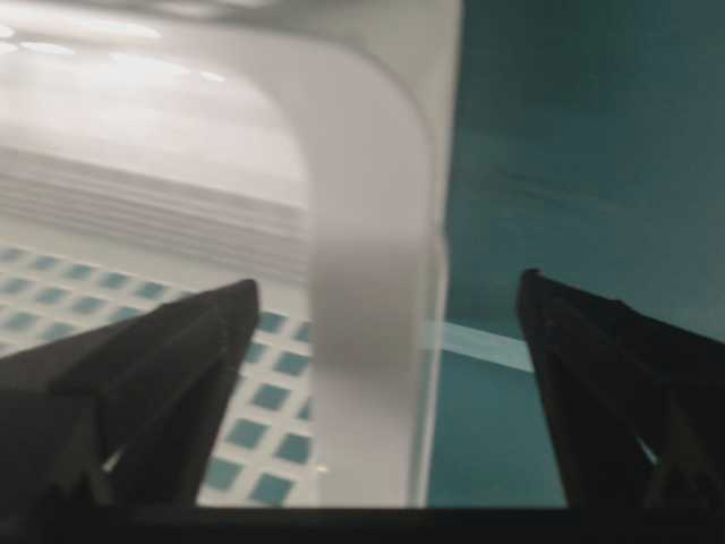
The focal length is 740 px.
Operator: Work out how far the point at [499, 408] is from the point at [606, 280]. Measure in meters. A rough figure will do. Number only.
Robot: 0.06
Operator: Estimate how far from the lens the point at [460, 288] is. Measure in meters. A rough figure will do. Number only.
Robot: 0.23
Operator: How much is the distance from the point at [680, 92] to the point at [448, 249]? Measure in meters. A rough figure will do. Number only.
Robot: 0.08
